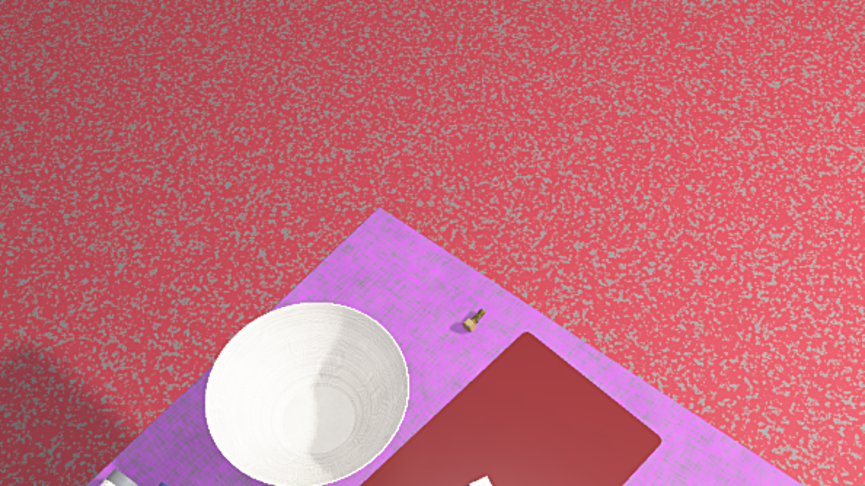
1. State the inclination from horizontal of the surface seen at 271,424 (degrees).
44
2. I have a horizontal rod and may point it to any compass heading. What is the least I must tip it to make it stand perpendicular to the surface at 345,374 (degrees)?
46
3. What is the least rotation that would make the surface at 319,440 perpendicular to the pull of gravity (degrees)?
0
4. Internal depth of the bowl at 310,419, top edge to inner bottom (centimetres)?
8.3
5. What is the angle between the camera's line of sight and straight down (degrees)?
36
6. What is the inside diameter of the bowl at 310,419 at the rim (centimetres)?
22.9
